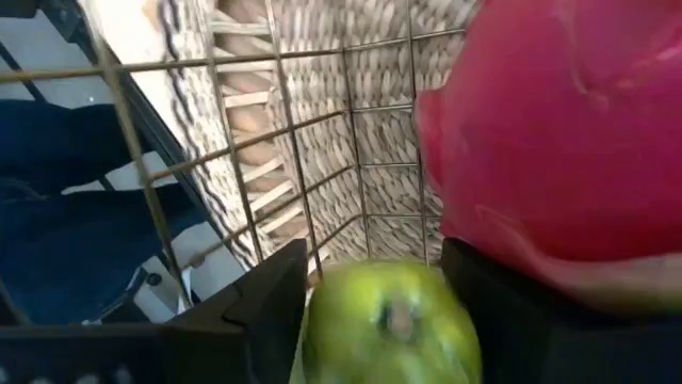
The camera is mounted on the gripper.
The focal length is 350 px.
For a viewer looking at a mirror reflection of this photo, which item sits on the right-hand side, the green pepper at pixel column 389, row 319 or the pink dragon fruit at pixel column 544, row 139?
The green pepper
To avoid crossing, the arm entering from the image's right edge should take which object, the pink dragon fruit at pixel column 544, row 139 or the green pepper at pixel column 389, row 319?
The pink dragon fruit
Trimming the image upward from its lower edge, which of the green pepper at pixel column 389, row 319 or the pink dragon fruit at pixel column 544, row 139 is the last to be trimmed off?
The pink dragon fruit
